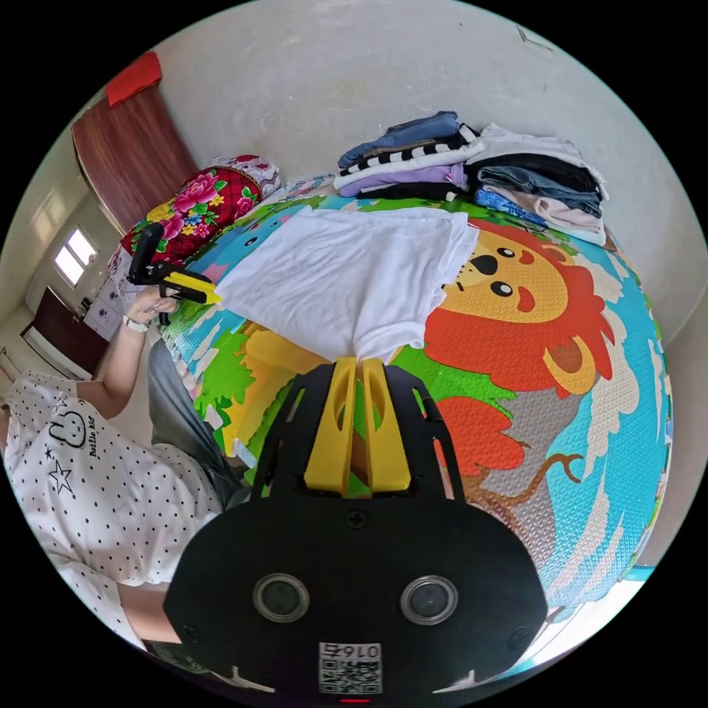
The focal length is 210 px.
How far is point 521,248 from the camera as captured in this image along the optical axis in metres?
0.272

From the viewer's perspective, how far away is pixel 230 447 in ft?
0.701

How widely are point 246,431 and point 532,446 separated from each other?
0.994ft

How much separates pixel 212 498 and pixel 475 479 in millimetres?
522

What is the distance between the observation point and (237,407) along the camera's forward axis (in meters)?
0.236

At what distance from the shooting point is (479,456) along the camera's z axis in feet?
0.499

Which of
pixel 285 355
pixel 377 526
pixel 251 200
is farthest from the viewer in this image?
pixel 251 200

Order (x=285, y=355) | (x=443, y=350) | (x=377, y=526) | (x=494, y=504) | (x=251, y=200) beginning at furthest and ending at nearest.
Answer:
(x=251, y=200), (x=285, y=355), (x=443, y=350), (x=494, y=504), (x=377, y=526)

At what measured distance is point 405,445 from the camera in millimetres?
69

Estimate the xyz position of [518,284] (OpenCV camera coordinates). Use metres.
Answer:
(0.234, -0.106, 0.232)

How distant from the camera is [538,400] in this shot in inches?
6.18

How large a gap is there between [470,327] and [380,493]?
219 millimetres

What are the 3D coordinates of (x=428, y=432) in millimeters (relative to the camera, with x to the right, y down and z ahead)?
(27, 28, 72)

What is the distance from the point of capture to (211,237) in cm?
70.7

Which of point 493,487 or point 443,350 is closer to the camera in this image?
point 493,487

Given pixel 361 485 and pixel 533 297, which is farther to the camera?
pixel 533 297

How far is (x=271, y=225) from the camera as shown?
588 millimetres

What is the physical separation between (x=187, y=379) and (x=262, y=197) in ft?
3.442

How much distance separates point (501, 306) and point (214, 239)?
3.476ft

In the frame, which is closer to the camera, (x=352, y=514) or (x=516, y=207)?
(x=352, y=514)

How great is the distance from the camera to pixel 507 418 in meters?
0.160

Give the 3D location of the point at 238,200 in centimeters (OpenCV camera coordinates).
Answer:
(-56.5, -75.2, 72.9)

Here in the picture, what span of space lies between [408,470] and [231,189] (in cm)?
123.5
